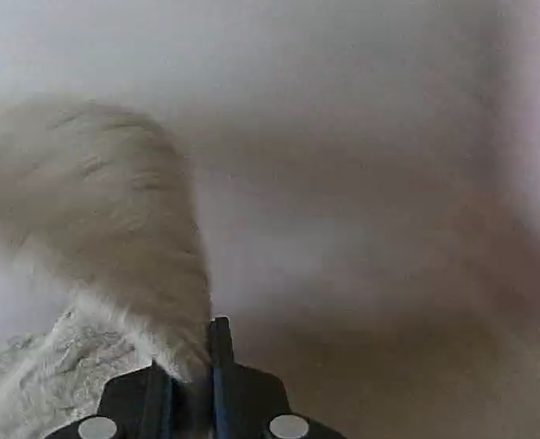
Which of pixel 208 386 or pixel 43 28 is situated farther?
pixel 43 28

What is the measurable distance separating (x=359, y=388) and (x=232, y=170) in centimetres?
13.0

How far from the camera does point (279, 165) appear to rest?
23.0 cm

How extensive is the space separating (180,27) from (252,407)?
163mm

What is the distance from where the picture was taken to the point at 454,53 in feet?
0.83

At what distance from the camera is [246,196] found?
23.0 centimetres

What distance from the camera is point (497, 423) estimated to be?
232 millimetres

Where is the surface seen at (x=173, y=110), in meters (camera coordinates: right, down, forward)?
(-0.041, -0.048, 0.205)

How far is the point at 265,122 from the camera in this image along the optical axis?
219 mm

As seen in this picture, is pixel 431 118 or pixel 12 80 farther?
pixel 431 118

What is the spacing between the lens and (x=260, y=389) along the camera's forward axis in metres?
0.09

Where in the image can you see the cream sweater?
(71,206)

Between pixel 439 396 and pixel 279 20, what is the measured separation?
0.685 feet

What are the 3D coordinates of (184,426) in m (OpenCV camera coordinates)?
(-0.016, 0.042, 0.092)

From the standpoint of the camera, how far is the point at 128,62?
0.19m

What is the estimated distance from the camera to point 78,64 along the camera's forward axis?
18.8 centimetres

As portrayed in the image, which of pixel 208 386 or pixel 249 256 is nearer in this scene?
pixel 208 386

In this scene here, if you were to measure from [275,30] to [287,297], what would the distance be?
133 mm
